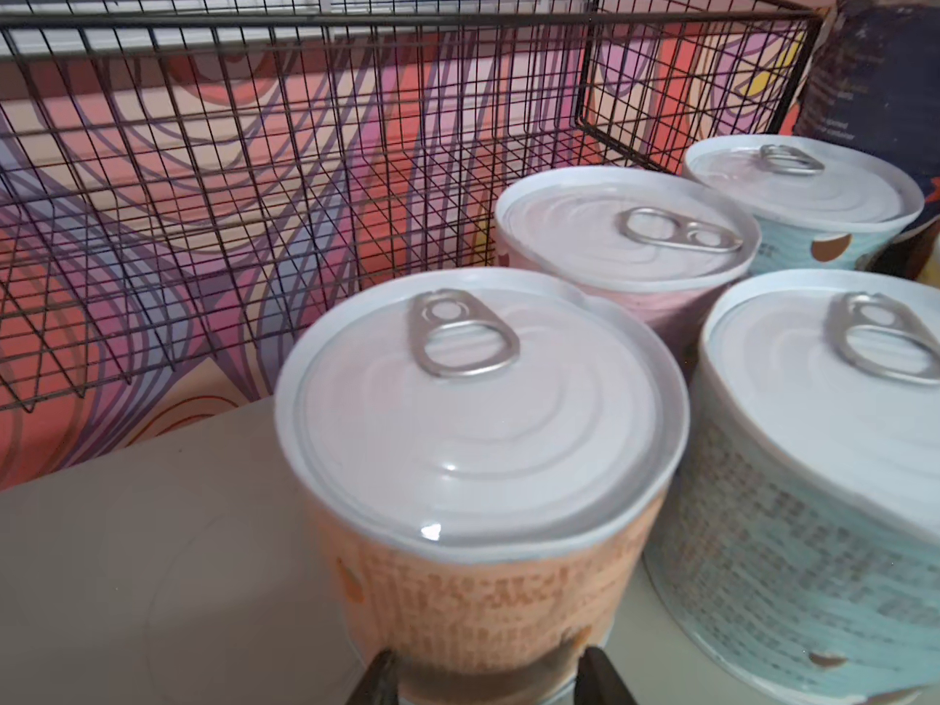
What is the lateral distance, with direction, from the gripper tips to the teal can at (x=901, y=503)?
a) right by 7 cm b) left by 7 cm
a
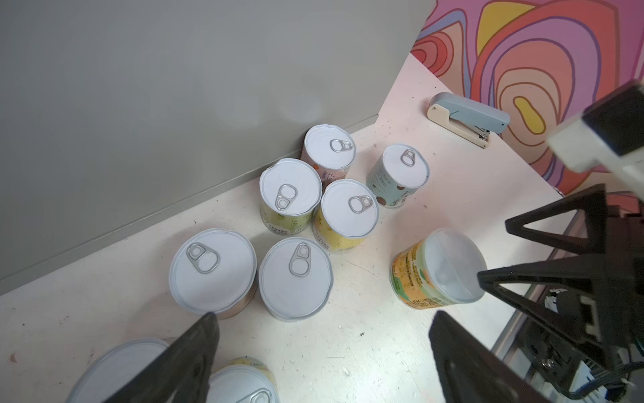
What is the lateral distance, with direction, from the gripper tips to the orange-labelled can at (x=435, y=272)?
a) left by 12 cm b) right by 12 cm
b
